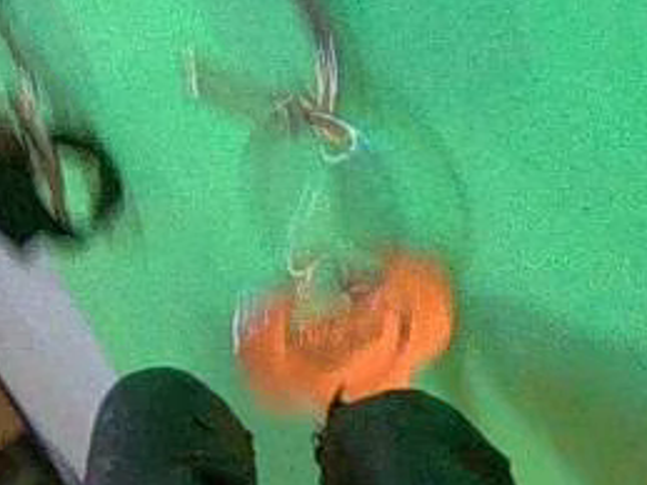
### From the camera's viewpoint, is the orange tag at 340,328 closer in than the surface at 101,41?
Yes.

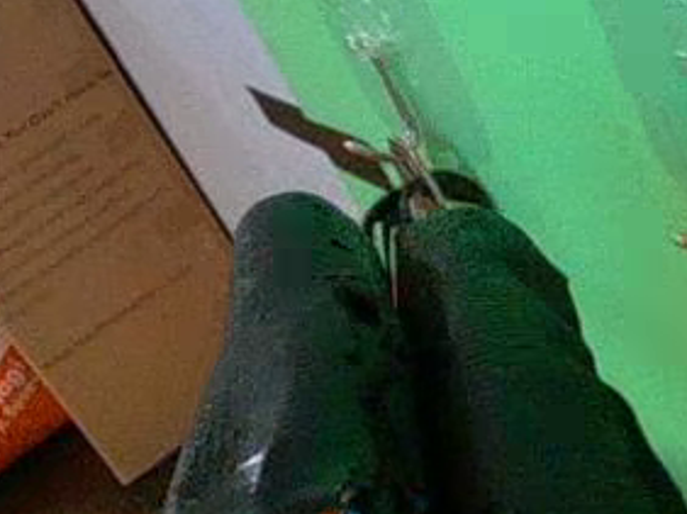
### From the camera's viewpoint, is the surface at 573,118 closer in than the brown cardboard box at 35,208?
Yes.

